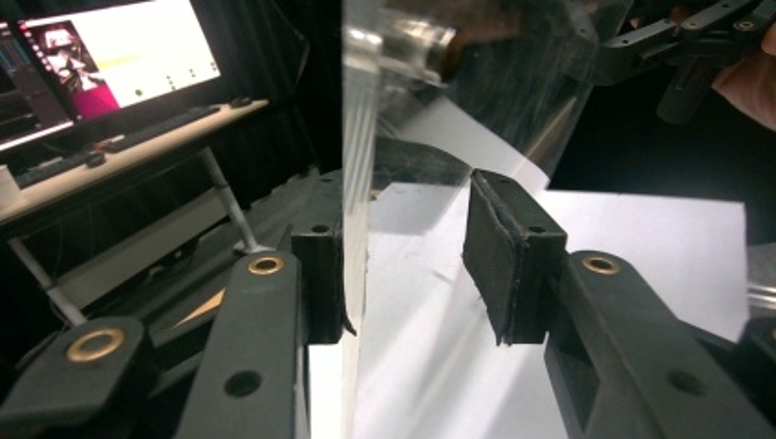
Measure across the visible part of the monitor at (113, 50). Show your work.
Real size ≈ 60.7 cm
Edges: (48, 73), (198, 22)
Size in the image = √((198 - 48)² + (73 - 22)²) = 158 px
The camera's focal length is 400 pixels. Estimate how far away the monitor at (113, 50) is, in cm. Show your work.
Distance from the camera = focal length · real size / size in the image = 400 · 60.7 / 158 = 153.7 cm
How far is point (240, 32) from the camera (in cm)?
219.9
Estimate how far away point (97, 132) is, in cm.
152.3
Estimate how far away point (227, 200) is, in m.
1.835
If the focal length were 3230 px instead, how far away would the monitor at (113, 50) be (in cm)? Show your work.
Distance from the camera = focal length · real size / size in the image = 3230 · 60.7 / 158 = 1240.9 cm
